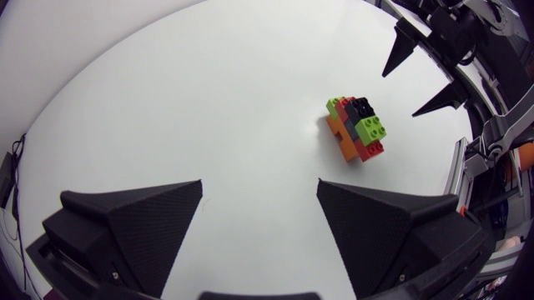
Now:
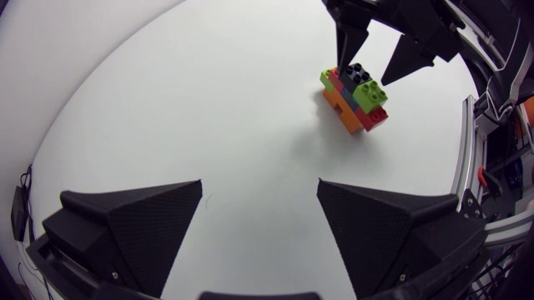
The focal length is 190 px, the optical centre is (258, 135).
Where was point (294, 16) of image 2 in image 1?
[310, 36]
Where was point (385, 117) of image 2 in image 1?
[381, 150]
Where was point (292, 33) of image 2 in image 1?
[306, 54]
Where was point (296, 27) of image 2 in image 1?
[311, 48]
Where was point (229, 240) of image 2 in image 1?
[218, 243]
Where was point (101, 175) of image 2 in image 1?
[98, 159]
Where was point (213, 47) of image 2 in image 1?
[228, 54]
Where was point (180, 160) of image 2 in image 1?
[182, 159]
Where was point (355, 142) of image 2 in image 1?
[350, 169]
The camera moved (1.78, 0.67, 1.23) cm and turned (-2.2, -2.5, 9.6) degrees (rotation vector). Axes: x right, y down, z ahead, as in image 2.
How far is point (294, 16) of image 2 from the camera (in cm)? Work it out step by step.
Match in image 1: (310, 36)
Lens distortion: too large to triangulate
Estimated depth ≈ 39.0 cm
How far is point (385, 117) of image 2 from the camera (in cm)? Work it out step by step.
Match in image 1: (381, 150)
Lens distortion: too large to triangulate
Estimated depth ≈ 19.5 cm
